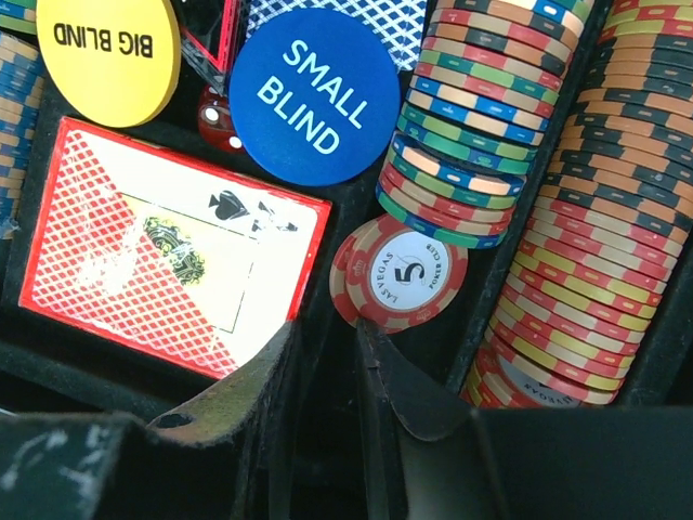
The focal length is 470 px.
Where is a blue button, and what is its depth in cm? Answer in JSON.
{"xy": [313, 86], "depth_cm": 13.2}
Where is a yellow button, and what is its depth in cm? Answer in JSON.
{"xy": [108, 40], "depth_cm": 13.2}
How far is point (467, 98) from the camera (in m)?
0.12
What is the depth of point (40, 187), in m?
0.15
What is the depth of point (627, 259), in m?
0.12
